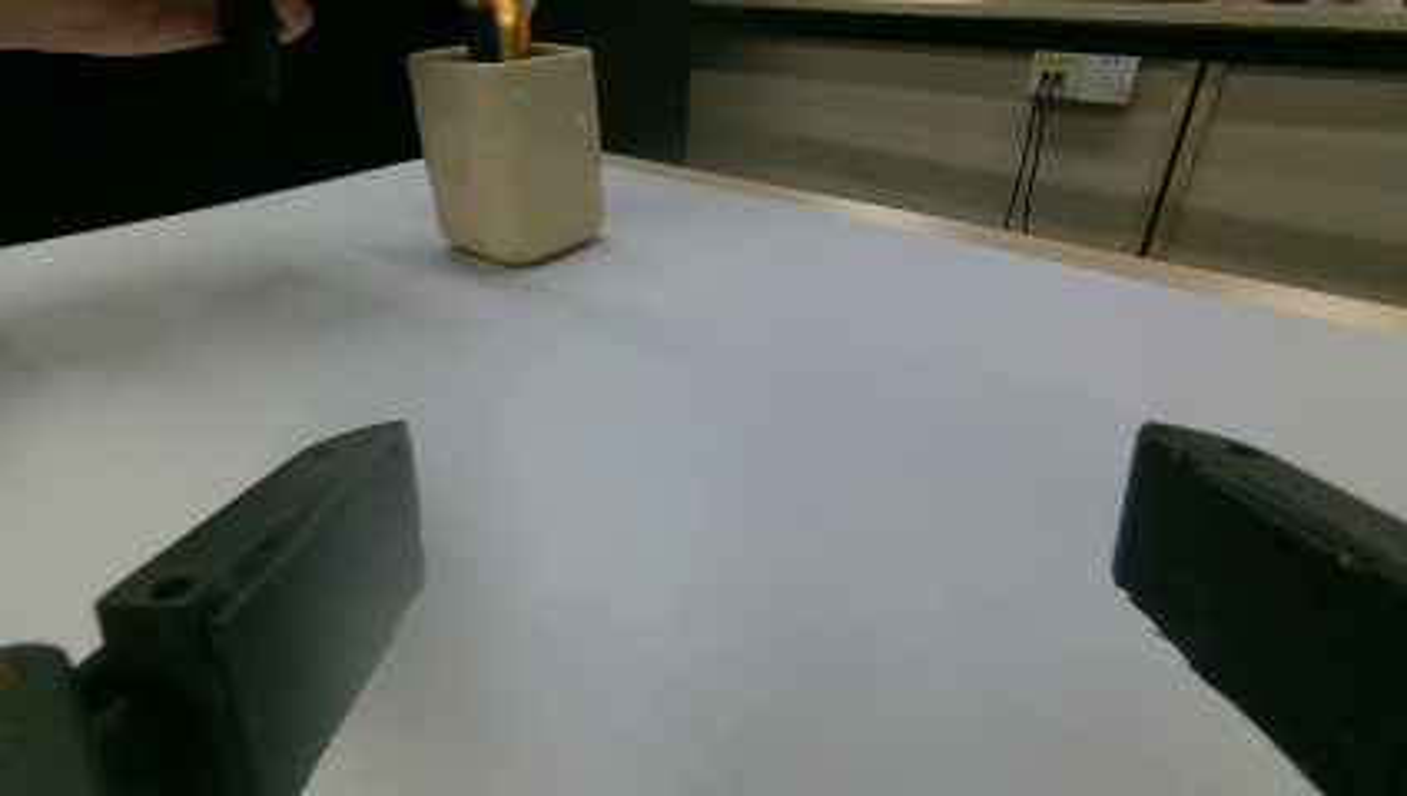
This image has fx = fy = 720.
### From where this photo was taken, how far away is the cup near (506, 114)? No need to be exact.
37 centimeters

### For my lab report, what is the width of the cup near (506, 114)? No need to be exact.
10 centimeters

